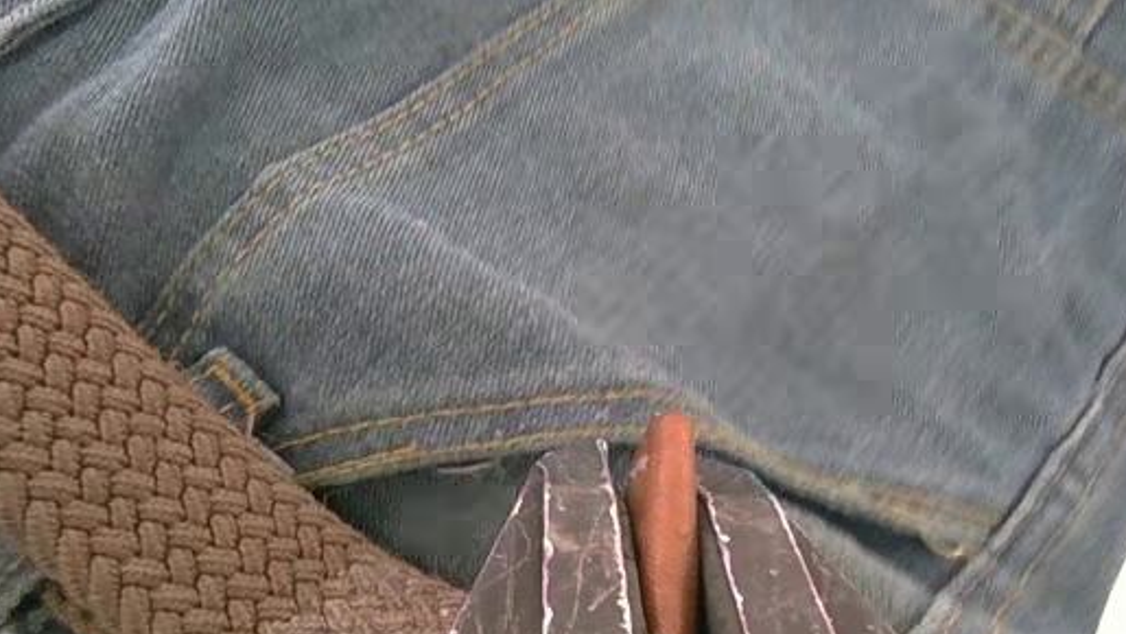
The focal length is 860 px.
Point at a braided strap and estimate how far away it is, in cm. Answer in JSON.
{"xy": [31, 414], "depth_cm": 10.5}
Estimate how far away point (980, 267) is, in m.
0.180
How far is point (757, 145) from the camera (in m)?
0.181
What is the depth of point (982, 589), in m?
0.148
